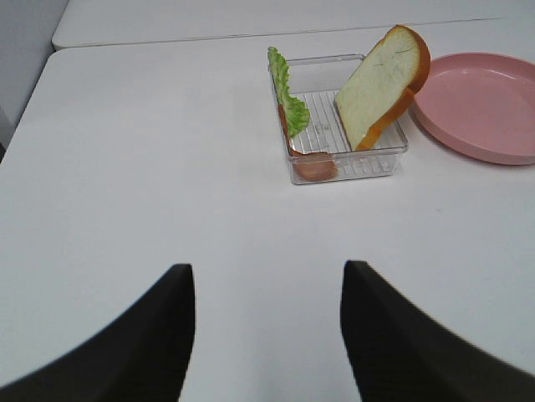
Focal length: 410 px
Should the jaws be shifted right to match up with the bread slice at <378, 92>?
yes
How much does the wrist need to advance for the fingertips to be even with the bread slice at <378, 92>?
approximately 15.2 inches
